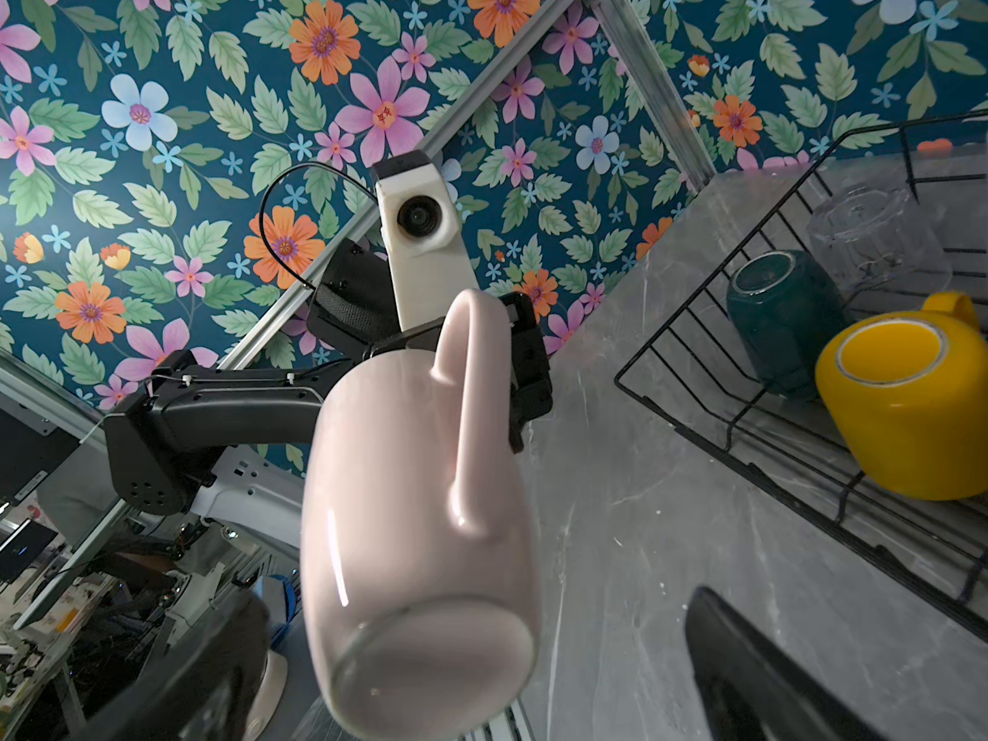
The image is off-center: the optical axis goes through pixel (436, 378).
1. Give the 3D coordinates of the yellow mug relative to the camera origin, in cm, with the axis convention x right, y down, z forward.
(26.0, 0.2, 24.9)
